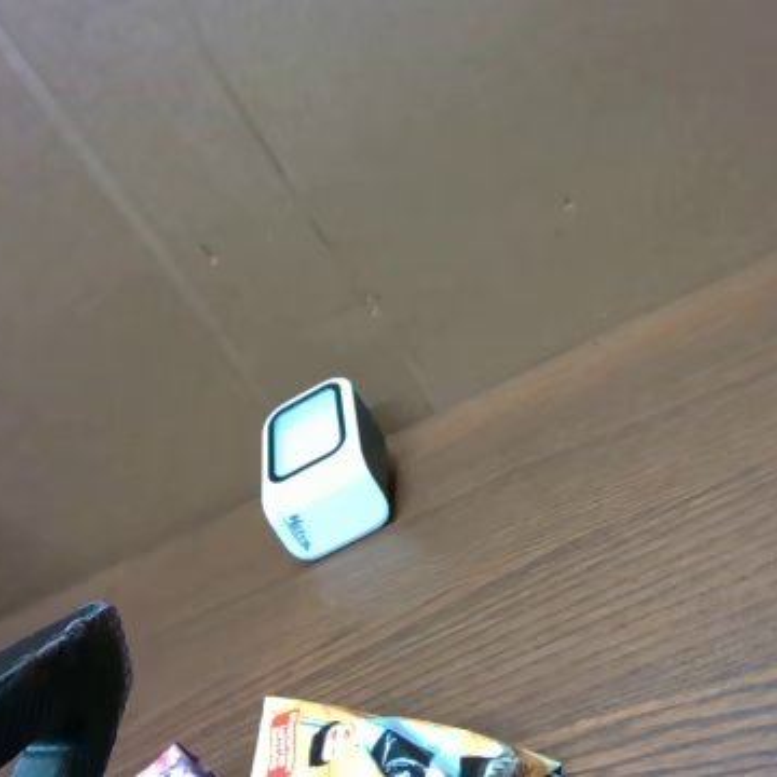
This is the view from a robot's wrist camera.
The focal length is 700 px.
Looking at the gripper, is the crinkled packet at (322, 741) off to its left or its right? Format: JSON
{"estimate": "left"}
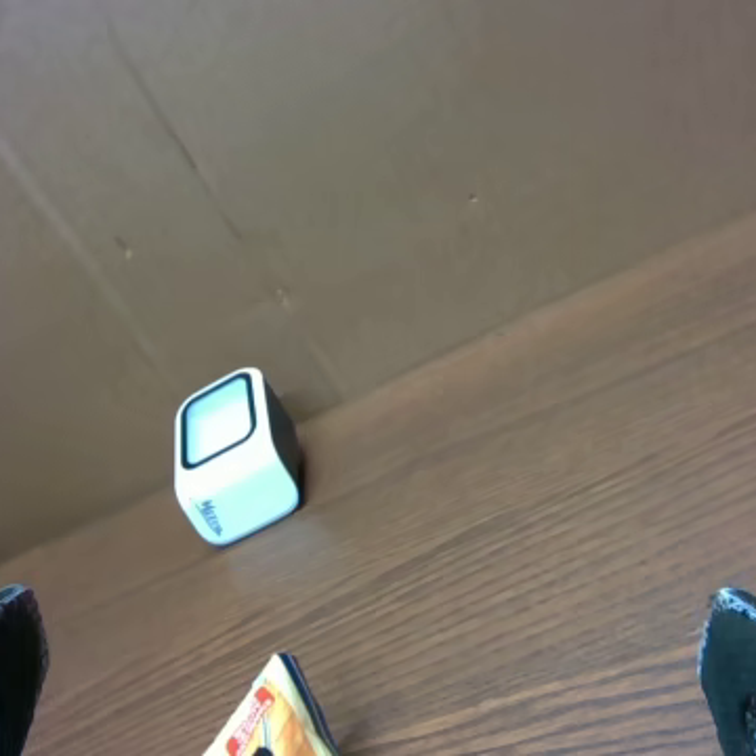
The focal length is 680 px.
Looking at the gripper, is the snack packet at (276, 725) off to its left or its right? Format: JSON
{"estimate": "left"}
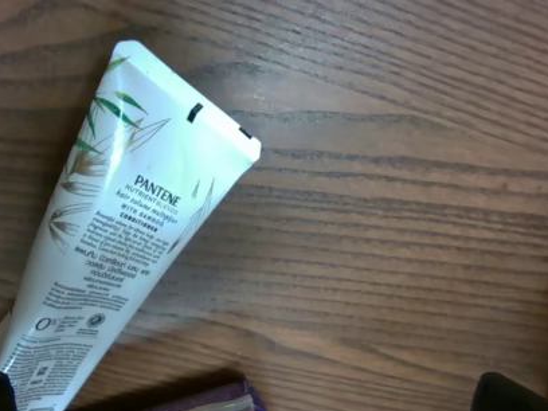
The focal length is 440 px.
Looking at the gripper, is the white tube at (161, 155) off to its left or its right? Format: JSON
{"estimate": "left"}
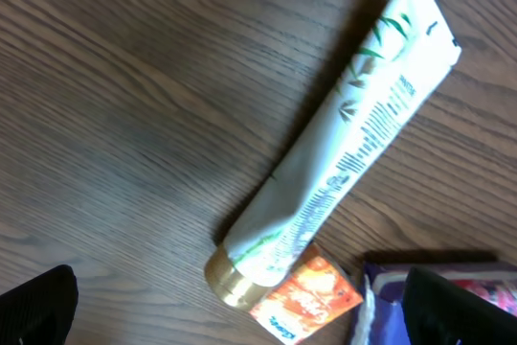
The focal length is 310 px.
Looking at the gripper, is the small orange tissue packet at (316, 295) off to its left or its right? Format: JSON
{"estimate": "right"}
